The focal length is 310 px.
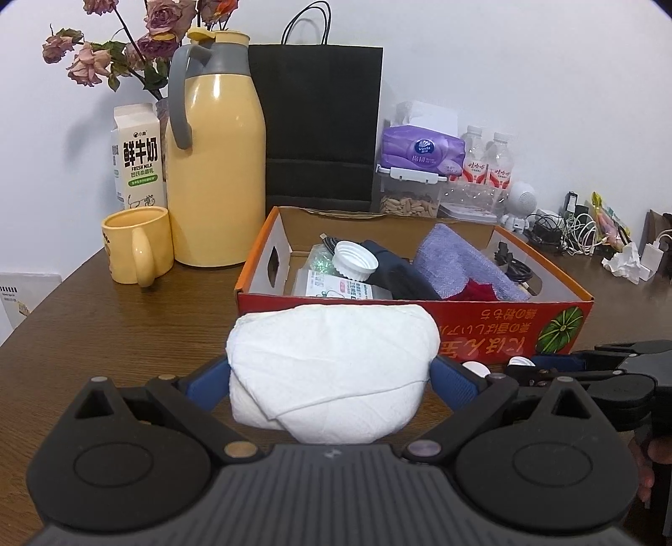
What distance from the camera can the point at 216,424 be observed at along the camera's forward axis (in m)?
0.068

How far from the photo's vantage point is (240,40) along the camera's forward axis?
0.296m

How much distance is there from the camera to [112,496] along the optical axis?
0.036 metres

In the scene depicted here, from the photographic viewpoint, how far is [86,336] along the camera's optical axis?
0.788 ft

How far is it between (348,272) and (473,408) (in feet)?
0.651

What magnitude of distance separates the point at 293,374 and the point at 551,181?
80.2cm

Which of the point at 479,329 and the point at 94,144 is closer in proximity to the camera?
the point at 479,329

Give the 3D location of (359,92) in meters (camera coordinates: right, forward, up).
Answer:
(0.040, 0.424, 0.293)

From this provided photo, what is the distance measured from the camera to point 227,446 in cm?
6.0

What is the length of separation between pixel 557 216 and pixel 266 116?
2.121 feet

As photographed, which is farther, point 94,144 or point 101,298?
point 94,144

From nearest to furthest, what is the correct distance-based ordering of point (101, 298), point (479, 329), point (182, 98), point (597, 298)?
point (479, 329)
point (182, 98)
point (101, 298)
point (597, 298)

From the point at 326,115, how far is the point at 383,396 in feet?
1.464

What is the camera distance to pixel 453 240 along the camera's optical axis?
1.058 feet

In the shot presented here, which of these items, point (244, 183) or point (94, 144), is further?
point (94, 144)

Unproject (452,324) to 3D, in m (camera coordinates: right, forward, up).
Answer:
(0.088, 0.222, -0.032)

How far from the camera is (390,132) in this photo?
457 mm

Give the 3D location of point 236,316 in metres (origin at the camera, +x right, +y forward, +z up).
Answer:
(-0.097, 0.301, -0.035)

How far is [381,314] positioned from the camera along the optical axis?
149mm

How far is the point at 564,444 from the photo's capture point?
0.049 metres

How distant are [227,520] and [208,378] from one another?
0.267 ft

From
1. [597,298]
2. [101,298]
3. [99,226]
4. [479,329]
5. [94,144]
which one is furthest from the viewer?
[99,226]

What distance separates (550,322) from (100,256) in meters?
0.597
